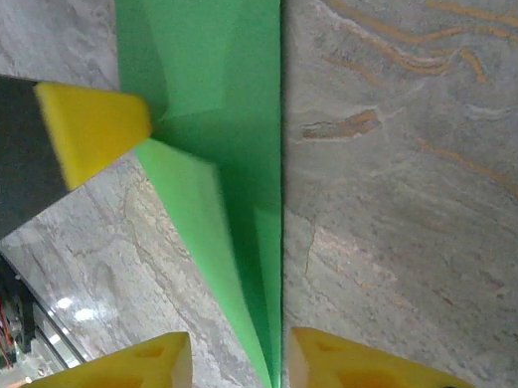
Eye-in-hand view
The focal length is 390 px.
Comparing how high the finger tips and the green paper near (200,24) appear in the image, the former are lower.
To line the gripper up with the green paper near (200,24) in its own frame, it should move 1.4 centimeters to the left and 7.0 centimeters up.
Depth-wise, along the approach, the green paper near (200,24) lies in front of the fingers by 8.4 centimeters.
